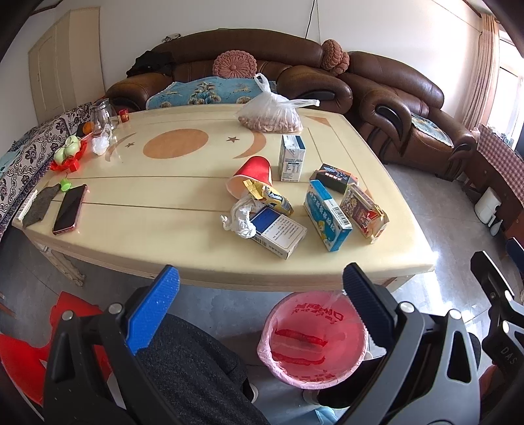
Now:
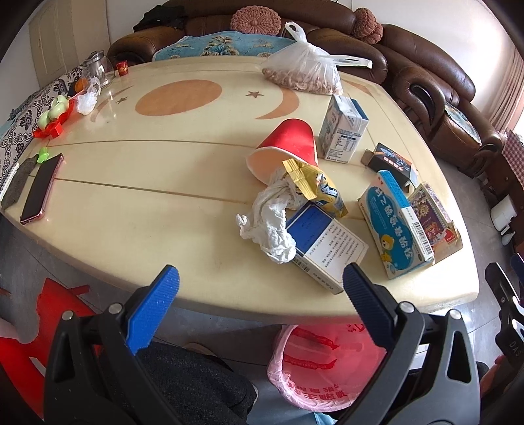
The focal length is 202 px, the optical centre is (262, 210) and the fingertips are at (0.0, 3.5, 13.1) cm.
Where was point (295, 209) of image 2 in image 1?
[256, 211]
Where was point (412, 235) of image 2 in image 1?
[332, 215]
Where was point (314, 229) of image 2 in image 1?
[268, 220]
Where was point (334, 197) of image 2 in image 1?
[280, 201]
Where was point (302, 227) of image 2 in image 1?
[260, 219]
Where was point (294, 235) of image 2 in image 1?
[255, 224]
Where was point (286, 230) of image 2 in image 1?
[249, 221]
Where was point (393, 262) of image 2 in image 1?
[327, 237]
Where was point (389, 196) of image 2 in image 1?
[316, 195]
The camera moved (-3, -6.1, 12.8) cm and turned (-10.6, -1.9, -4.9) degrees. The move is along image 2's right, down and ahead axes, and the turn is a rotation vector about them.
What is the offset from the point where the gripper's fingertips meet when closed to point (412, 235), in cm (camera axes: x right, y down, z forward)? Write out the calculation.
In image 1: (332, 215)
Lens distortion: too large to triangulate
Depth ~ 15.5 cm
Right of the camera ~ 14.6 cm
Down from the camera ~ 2.5 cm
Offset = (right, down, depth) - fingertips = (14.6, 2.5, 15.5) - (0.0, 3.5, 13.1) = (14.6, -1.0, 2.4) cm
Would closing now pinch that exact spot? no
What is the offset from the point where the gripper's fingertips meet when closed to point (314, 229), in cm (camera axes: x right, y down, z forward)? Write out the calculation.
In image 1: (268, 220)
Lens distortion: small
With the camera's turn undone = (268, 220) rotated by (10.6, 1.9, 4.9) degrees = (276, 183)
Shift in y = 183 - 229 = -46 px
Pixels from centre = 183 - 210 = -27 px
Depth = (focal length * move down - pixels from centre * move ahead) / shift = (202 * (-6.1) - (-27) * 12.8) / (-46) = (-1232.2 - (-345.6)) / (-46) = -886.6 / (-46) = 19.3 cm
Right of the camera ~ 5.1 cm
Down from the camera ~ 1.9 cm
Offset = (right, down, depth) - fingertips = (5.1, 1.9, 19.3) - (0.0, 3.5, 13.1) = (5.1, -1.6, 6.2) cm
Would closing now pinch that exact spot? no
